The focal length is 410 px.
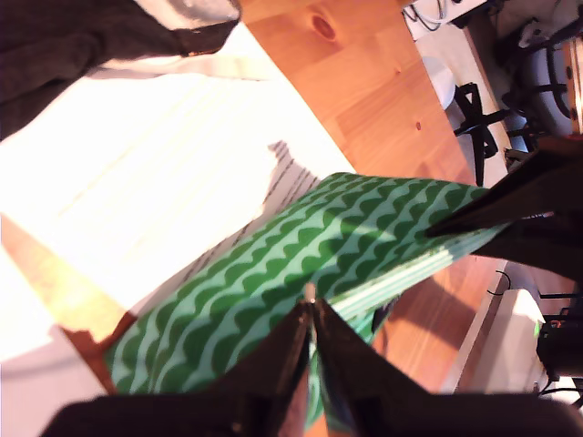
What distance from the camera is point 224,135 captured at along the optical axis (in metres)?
0.280

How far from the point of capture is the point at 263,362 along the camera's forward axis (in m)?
0.091

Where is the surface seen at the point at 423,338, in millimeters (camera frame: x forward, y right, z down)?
(392, 119, 109)

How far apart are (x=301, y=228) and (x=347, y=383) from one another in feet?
0.531

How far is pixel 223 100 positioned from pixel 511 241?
0.200 meters

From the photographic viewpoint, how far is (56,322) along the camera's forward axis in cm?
19.5

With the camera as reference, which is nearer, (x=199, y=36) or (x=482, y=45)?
(x=199, y=36)

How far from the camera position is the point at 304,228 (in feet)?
0.793

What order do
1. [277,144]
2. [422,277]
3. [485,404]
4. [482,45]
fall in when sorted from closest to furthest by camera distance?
[485,404] < [422,277] < [277,144] < [482,45]

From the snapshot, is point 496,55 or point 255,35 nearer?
point 255,35

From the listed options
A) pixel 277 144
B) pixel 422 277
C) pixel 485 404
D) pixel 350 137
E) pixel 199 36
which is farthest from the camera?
pixel 350 137

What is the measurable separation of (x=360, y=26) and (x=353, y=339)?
0.391m

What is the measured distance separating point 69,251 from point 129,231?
31 mm

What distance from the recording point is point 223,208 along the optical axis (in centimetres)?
26.8

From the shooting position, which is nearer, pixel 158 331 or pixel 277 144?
pixel 158 331

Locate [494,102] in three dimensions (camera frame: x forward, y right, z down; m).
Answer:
(2.744, 1.300, -0.802)

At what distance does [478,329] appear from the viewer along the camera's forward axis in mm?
469

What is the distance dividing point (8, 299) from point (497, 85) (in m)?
3.176

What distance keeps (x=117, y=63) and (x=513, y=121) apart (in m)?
3.239

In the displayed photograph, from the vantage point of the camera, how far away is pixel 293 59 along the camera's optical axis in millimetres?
341

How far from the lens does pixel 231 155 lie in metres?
0.281

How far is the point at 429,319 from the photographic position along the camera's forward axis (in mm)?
405

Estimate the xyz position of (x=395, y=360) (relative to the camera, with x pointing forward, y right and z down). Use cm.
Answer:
(35.9, 8.5, 12.0)
